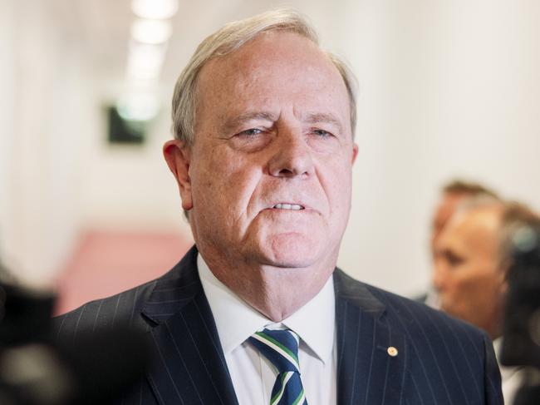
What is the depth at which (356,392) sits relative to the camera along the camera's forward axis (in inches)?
54.6

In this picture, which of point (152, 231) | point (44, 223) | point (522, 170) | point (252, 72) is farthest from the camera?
point (152, 231)

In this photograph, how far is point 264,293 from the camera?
1.41m

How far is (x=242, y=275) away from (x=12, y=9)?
5366 mm

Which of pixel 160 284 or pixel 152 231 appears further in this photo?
pixel 152 231

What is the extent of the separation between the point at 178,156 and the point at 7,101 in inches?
199

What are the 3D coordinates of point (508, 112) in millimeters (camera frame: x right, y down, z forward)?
(1256, -472, 4070)

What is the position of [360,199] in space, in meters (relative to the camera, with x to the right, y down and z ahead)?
(0.79, -0.03, 6.79)

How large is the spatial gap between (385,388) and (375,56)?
5.20m

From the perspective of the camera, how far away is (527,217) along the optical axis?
286cm

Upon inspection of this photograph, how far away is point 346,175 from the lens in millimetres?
1477

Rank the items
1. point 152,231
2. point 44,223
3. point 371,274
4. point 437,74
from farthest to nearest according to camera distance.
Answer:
point 152,231, point 44,223, point 371,274, point 437,74

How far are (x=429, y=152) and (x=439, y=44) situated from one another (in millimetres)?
721

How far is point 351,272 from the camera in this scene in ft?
22.2

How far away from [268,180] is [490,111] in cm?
322

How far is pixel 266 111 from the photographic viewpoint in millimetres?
1408

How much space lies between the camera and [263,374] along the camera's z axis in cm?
139

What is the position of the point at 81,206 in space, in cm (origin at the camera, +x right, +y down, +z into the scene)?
(-419, 9, 1716)

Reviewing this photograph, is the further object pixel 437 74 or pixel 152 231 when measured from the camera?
pixel 152 231

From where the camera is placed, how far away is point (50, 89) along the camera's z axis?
30.7ft

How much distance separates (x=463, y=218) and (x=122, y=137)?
2029 centimetres

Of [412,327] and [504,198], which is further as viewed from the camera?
[504,198]

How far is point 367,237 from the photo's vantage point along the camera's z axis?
6.51m
